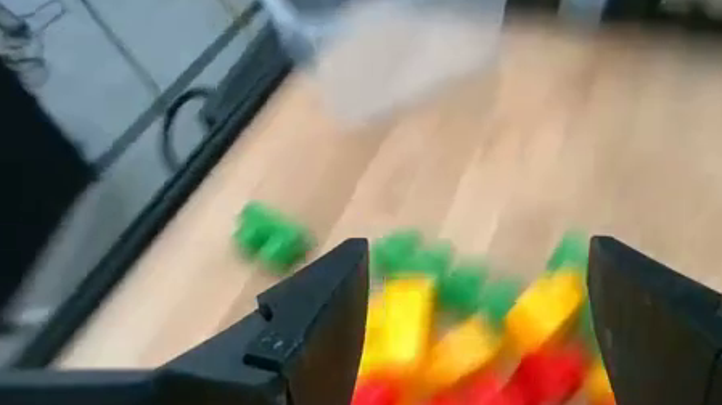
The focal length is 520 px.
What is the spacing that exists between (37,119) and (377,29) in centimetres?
136.0

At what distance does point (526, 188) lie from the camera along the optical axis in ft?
1.553

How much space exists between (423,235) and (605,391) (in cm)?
19.3

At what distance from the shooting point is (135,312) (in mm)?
471

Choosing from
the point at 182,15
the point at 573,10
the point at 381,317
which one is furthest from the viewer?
the point at 182,15

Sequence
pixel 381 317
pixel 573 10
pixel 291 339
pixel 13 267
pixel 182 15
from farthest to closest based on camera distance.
pixel 182 15, pixel 13 267, pixel 573 10, pixel 381 317, pixel 291 339

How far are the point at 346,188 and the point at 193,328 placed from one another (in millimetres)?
182

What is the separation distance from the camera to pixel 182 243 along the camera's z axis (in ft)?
1.663

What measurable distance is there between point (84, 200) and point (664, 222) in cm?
178.5

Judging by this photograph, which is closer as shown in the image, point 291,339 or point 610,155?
point 291,339

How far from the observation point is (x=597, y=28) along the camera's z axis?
589mm

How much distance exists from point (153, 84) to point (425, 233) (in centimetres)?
189.3

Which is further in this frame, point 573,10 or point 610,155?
point 573,10

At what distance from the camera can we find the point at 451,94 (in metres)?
0.564

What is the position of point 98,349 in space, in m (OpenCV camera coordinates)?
(-0.214, 0.121, 0.455)

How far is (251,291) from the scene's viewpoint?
462mm

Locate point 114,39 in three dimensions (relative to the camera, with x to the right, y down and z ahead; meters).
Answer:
(-1.047, -0.702, 2.311)

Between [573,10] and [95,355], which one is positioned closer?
[95,355]

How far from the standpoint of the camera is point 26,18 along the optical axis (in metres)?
2.528

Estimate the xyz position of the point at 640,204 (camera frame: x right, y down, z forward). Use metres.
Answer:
(0.250, 0.002, 0.442)

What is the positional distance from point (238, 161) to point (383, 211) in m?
0.171

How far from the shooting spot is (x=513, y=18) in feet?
2.046

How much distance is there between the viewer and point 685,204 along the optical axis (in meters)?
0.434
